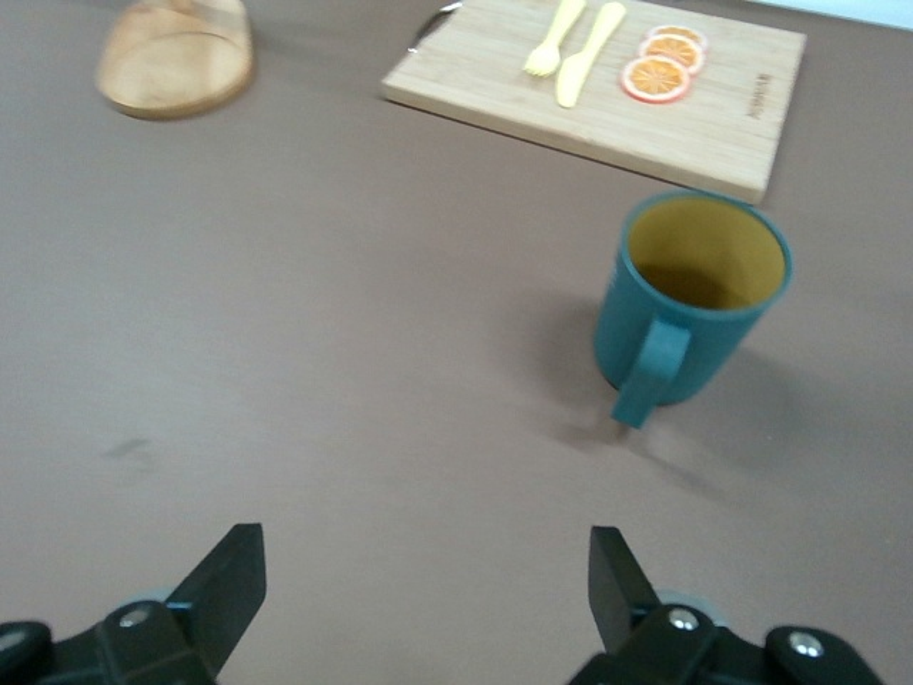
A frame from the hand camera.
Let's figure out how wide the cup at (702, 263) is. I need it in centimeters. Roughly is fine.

8 centimeters.

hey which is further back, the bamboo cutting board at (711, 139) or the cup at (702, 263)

The bamboo cutting board.

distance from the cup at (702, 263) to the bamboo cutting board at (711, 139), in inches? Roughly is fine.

7 inches.

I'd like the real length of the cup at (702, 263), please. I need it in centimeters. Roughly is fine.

12 centimeters.

